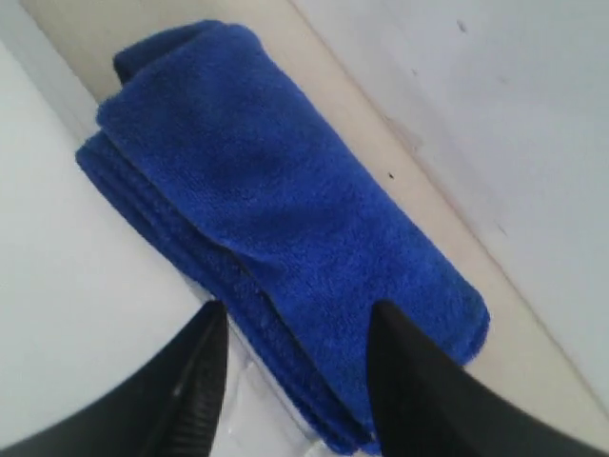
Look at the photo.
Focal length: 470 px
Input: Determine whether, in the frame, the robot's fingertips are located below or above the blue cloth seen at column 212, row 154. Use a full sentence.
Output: In the frame, the robot's fingertips are below the blue cloth seen at column 212, row 154.
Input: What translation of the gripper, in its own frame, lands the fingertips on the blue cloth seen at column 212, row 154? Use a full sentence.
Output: Expressed in the hand's own frame, the displacement to the blue cloth is 29 mm to the left, 34 mm up and 51 mm forward.
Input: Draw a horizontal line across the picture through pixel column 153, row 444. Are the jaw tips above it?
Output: Yes.
